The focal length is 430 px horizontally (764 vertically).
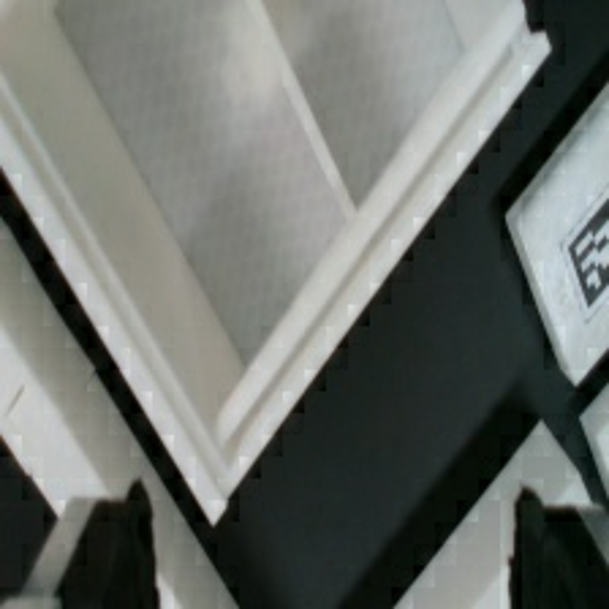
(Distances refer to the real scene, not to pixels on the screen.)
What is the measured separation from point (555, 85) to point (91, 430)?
0.706 feet

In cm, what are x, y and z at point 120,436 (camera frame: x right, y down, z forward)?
(-8.5, 3.5, 19.4)

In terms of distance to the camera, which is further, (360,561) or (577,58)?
(360,561)

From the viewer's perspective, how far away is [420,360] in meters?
0.205

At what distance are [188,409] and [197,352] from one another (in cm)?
2.2

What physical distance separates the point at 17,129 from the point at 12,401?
0.237 feet

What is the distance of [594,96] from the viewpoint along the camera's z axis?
0.188 m

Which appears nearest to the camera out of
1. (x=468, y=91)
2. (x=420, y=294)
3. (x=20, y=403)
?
(x=468, y=91)

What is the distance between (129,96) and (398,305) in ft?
0.420

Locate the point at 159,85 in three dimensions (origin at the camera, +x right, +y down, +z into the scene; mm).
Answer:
(-62, -50, 179)

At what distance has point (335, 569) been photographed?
222 millimetres

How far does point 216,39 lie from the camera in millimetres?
177

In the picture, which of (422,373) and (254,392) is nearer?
(254,392)

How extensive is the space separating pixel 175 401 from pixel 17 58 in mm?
80

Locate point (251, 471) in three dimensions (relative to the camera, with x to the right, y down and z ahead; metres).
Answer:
(-0.028, 0.047, 0.210)

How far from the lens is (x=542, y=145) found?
19.0cm

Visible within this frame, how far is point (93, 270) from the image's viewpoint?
0.437ft

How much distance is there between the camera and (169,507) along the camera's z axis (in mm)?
205

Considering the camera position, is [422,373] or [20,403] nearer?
[20,403]

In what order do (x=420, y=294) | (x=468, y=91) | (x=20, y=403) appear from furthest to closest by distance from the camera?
(x=420, y=294) > (x=20, y=403) > (x=468, y=91)

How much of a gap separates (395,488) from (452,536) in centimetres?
3.3

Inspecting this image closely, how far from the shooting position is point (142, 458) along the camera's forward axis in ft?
0.661

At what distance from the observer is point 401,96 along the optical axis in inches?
7.25
